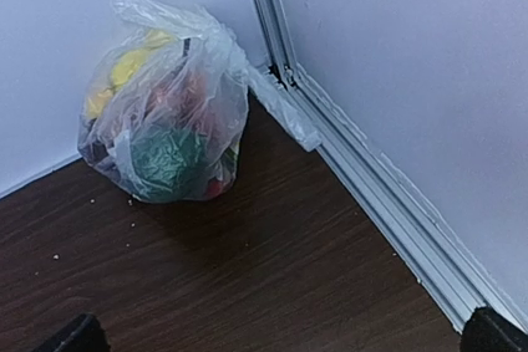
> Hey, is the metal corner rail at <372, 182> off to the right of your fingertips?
yes
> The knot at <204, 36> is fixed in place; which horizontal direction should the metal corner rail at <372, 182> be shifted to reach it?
left
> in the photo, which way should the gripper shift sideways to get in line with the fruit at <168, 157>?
left
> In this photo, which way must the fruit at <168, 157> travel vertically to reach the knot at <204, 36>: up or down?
up
